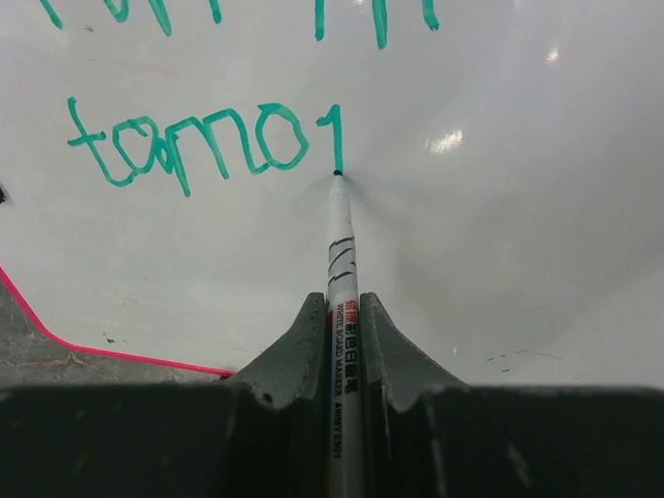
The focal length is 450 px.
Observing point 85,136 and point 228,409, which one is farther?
point 85,136

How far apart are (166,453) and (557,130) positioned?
16.1cm

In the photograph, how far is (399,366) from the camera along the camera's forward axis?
0.09 m

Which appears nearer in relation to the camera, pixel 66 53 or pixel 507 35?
pixel 507 35

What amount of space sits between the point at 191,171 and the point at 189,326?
0.12m

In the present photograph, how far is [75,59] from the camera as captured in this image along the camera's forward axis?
0.17m

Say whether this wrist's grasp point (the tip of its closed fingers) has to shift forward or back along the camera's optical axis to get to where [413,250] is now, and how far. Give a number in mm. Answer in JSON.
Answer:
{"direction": "forward", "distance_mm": 53}

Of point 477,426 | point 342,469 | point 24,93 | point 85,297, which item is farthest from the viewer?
point 85,297

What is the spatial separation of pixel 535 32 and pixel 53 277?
0.908ft

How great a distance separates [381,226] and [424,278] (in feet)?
0.12

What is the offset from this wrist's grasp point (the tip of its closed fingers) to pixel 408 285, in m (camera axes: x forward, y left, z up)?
(0.069, -0.032, 0.000)

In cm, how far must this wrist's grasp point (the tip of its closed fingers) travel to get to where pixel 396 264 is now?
6.7

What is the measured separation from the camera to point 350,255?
0.481 feet

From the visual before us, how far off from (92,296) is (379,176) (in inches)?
7.81

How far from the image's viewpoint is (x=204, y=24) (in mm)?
154

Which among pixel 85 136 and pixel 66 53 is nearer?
pixel 66 53

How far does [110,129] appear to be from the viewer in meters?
0.19

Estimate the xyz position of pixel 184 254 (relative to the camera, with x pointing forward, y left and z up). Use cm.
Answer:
(23.5, 7.6, -0.3)

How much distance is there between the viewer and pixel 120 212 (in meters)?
0.22

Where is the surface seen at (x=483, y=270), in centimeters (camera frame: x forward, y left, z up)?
(20.3, -7.0, -1.0)

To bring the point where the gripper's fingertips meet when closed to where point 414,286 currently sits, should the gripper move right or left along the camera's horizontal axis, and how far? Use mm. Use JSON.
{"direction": "right", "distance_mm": 35}

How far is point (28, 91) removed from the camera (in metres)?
0.19

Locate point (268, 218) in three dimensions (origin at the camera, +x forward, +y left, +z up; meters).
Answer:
(0.207, 0.029, 0.014)

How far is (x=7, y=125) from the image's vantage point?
0.658ft

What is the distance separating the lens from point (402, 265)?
21.0 centimetres

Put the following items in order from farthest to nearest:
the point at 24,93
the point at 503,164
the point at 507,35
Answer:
1. the point at 24,93
2. the point at 503,164
3. the point at 507,35
